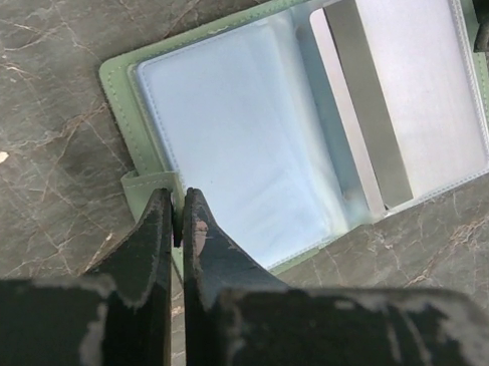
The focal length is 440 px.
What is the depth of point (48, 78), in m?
0.152
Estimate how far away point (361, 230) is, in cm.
19.6
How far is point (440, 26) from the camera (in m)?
0.167
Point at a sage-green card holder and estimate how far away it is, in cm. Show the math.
Location: (306, 108)
Edges: (268, 2), (352, 228)
Apparent size = √((352 − 268)² + (228 − 2)²) = 241 px
Physical size ≈ 9.9 cm
Depth = focal length × physical size ÷ apparent size = 440 × 9.9 ÷ 241 = 18.1 cm
